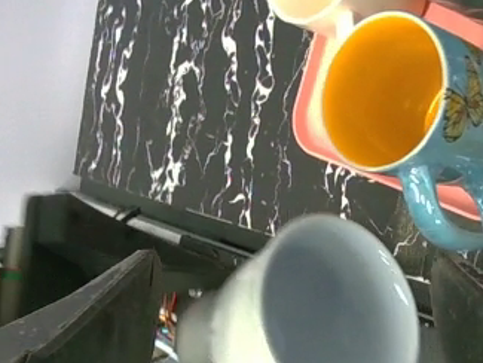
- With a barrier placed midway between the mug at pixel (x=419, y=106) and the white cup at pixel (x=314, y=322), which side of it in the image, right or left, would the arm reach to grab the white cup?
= left
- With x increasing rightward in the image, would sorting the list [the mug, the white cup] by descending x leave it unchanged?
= yes
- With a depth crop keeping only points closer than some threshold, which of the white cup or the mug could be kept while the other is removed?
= the white cup
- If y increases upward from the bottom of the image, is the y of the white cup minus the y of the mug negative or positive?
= negative
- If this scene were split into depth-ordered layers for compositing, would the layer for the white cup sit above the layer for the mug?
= yes
